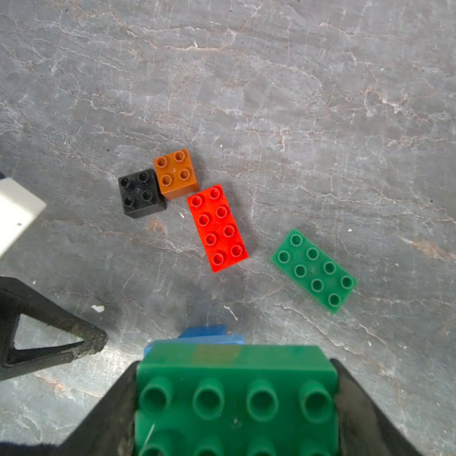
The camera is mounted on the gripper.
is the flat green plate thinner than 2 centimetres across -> no
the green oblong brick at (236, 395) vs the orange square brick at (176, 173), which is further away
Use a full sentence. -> Comparing the orange square brick at (176, 173) and the green oblong brick at (236, 395), the more distant object is the orange square brick.
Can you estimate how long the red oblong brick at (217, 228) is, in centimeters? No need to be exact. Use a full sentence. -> The actual length of the red oblong brick at (217, 228) is close to 6 centimetres.
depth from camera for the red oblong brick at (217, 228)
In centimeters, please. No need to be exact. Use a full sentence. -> Looking through the camera, the red oblong brick at (217, 228) is about 21 centimetres away.
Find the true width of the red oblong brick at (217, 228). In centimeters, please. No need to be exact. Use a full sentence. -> The physical width of the red oblong brick at (217, 228) comes out to 3 centimetres.
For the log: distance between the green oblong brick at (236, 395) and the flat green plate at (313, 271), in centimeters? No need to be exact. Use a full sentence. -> The flat green plate lies at a distance from the green oblong brick at (236, 395) of about 14 centimetres.
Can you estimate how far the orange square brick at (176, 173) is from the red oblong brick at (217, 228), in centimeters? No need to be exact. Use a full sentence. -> The segment joining the red oblong brick at (217, 228) and the orange square brick at (176, 173) has a length of 6 centimetres.
